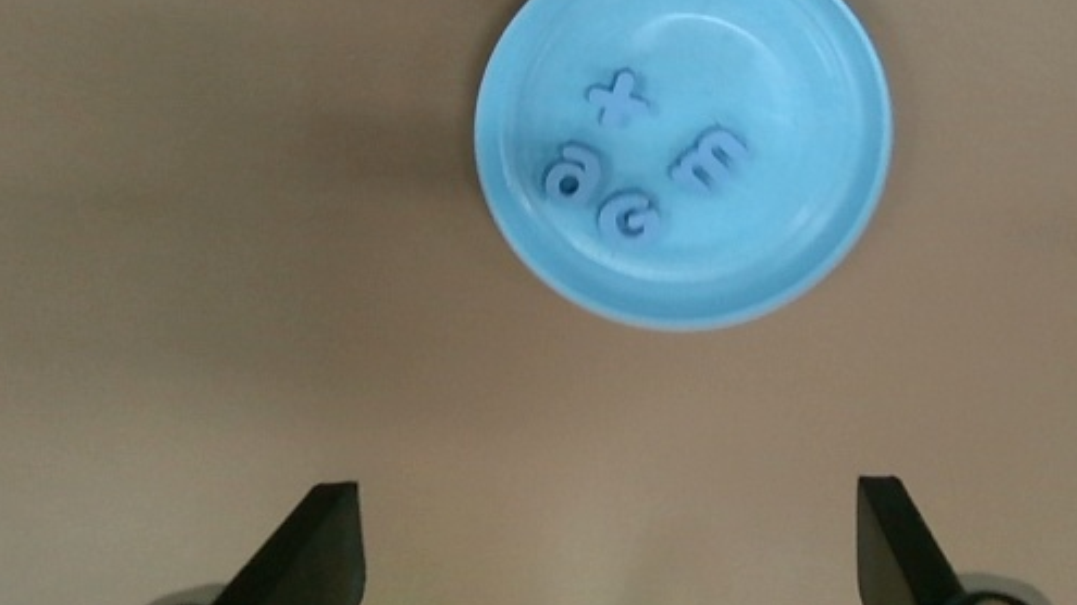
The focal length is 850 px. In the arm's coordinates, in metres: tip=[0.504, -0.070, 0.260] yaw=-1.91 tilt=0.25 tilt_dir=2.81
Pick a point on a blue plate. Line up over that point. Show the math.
Blue plate: pixel (682, 129)
Where the gripper would land: (635, 118)
Error right in the picture: about 0.023 m
Error up in the picture: about -0.007 m
Picture right, in the arm's axes = (cos(yaw), sin(yaw)) = (cos(-1.91), sin(-1.91)) = (-0.333, -0.943)
Picture up, in the arm's axes = (-sin(yaw), cos(yaw)) = (0.943, -0.333)
Move = error right * picture right + error up * picture up = 0.023 * (-0.333, -0.943) + (-0.007) * (0.943, -0.333) = (-0.014, -0.019) m
Target = tip + move = (0.504, -0.070) + (-0.014, -0.019) = (0.490, -0.089) m
Length of the move = sqrt((-0.014)^2 + (-0.019)^2) = 0.024 m
Lined up before the move (within 0.02 m)? 0.024 >= 0.02, so no
